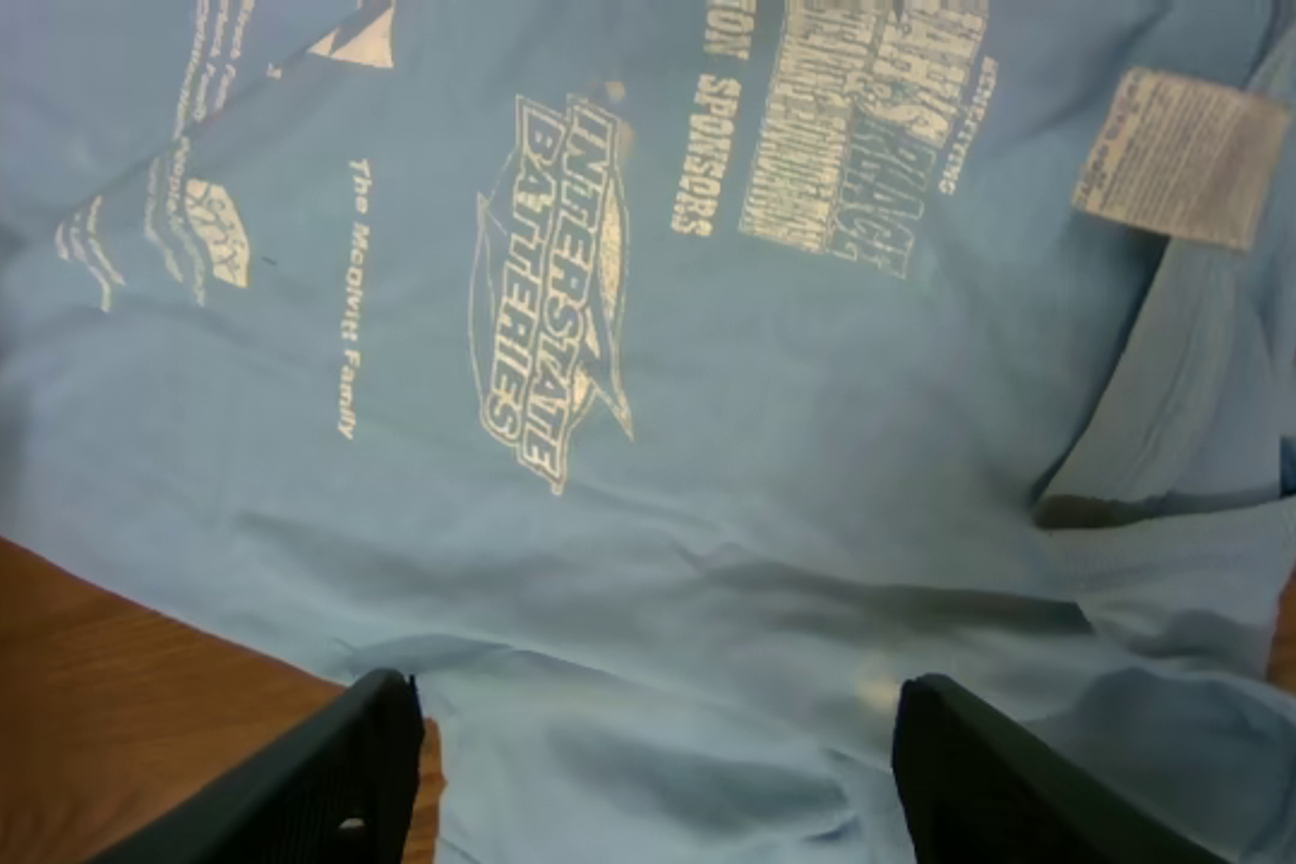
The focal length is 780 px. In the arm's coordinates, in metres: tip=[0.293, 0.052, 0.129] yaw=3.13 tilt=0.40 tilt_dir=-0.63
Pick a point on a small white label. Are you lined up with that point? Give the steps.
Small white label: pixel (1186, 145)
Spot straight below the gripper: (817, 461)
Error right in the image: about 0.083 m
Error up in the image: about 0.083 m
Image right, in the arm's axes = (cos(yaw), sin(yaw)) = (cos(3.13), sin(3.13)) = (-1.000, 0.012)
Image up, in the arm's axes = (-sin(yaw), cos(yaw)) = (-0.012, -1.000)
Move = error right * image right + error up * image up = 0.083 * (-1.000, 0.012) + 0.083 * (-0.012, -1.000) = (-0.084, -0.082) m
Goal = tip + move = (0.293, 0.052) + (-0.084, -0.082) = (0.209, -0.030) m
Distance to move = sqrt((-0.084)^2 + (-0.082)^2) = 0.117 m
Lined up (within 0.02 m)? 0.117 >= 0.02, so no
